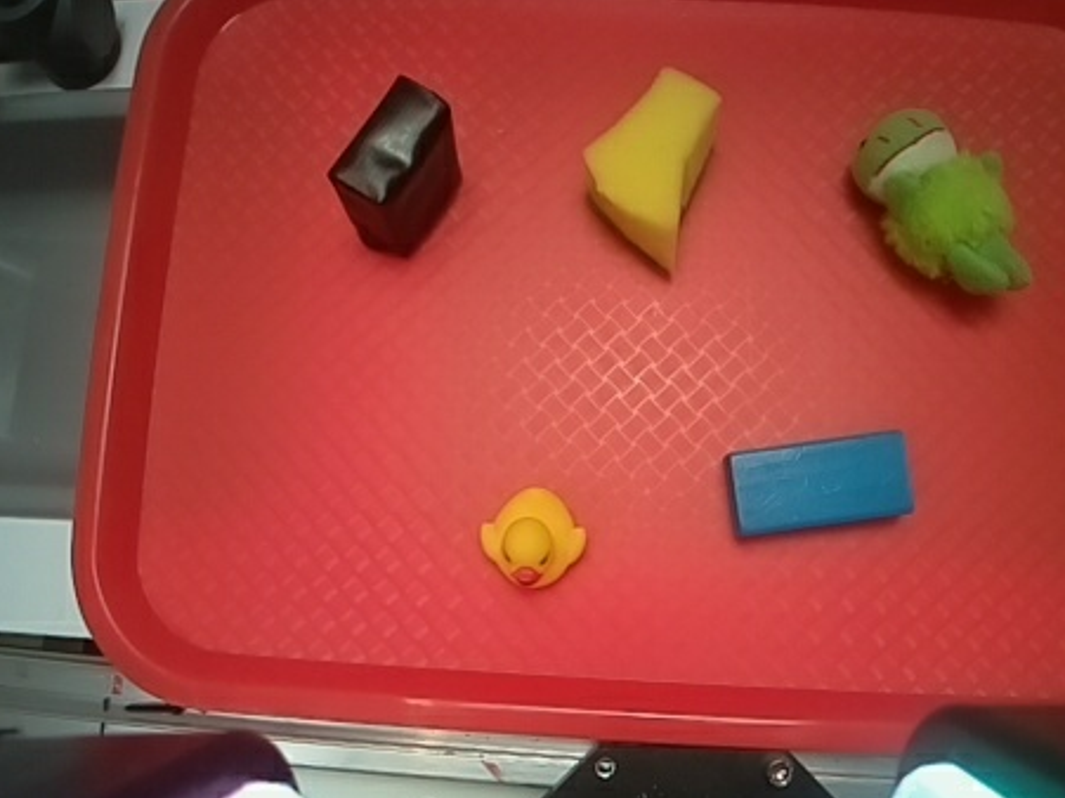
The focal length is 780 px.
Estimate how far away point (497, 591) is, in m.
0.284
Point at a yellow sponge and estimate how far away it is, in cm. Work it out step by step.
Pixel: (657, 166)
Endpoints: (621, 234), (674, 68)
Size in pixels = √((674 − 621)² + (234 − 68)²) = 174 px
Physical size ≈ 6.2 cm
Distance = focal length × physical size / size in pixels = 780 × 6.2 / 174 = 27.8 cm
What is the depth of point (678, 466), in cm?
28.6
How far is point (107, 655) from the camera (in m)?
0.277
